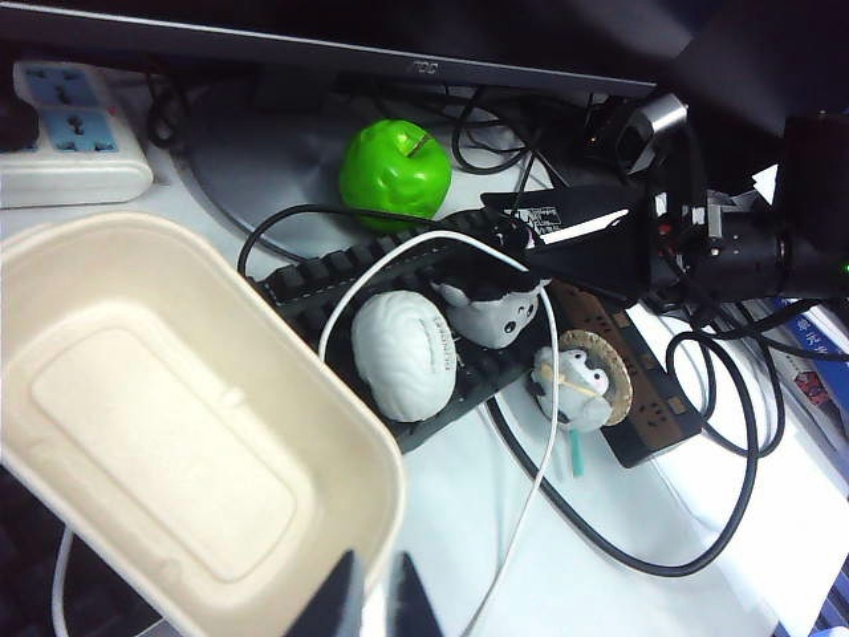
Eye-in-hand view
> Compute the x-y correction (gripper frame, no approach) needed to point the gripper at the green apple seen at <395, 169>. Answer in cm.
Shift 2.2cm left and 3.1cm down.
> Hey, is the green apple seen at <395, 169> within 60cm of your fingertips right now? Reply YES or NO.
YES
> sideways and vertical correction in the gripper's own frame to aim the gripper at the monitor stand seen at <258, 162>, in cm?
Shift 12.5cm left and 3.4cm down.
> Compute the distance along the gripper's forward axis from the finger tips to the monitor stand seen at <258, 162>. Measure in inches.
Roughly 14.9in.
